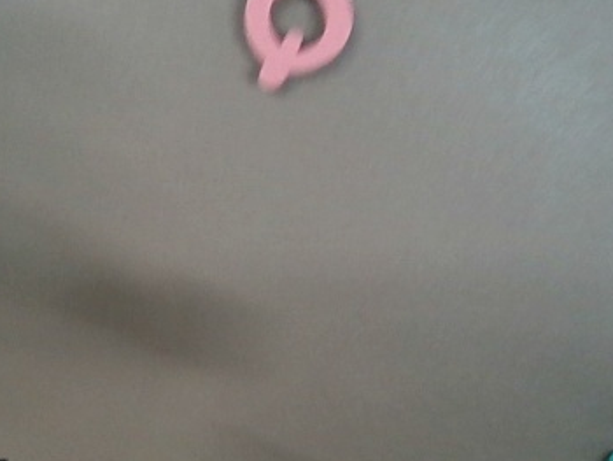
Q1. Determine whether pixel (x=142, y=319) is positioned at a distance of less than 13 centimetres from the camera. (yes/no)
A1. no

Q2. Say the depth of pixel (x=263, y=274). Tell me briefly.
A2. Roughly 23.6 centimetres from the viewpoint.

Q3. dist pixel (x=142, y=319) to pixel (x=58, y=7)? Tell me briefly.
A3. Roughly 10.8 centimetres.

